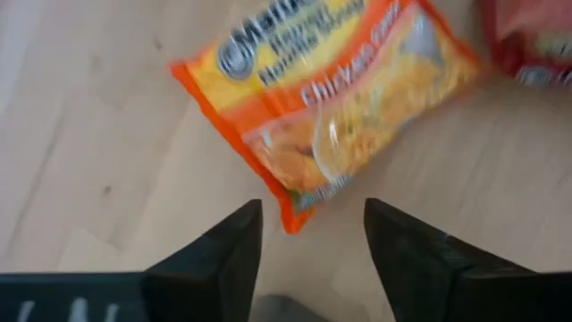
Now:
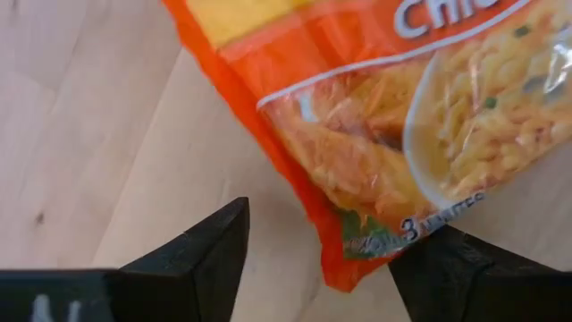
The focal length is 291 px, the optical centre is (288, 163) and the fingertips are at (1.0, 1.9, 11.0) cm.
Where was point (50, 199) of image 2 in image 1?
[113, 177]
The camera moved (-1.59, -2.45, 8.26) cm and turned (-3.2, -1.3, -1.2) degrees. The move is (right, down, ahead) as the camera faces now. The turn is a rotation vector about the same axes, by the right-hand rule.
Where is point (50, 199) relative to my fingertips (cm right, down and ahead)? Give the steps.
In image 1: (113, 177)
Lens distortion: small
With the camera's turn undone = (113, 177) rotated by (3.2, 1.3, 1.2) degrees = (122, 157)
Shift in x = 122 - 50 = 72 px
Pixels from centre = 122 - 288 = -166 px
Depth = (focal length × move right - pixels from centre × move ahead) / shift = (291 × (-1.59) - (-166) × 8.26) / 72 = (-462.69 - (-1371.16)) / 72 = 908.47 / 72 = 12.6 cm
Right of the camera ≈ -10.5 cm
Down from the camera ≈ 1.6 cm
Offset = (right, down, depth) - fingertips = (-10.5, 1.6, 12.6) - (1.0, 1.9, 11.0) = (-11.5, -0.3, 1.6) cm
If I closed now, would that point be between the fingertips? no
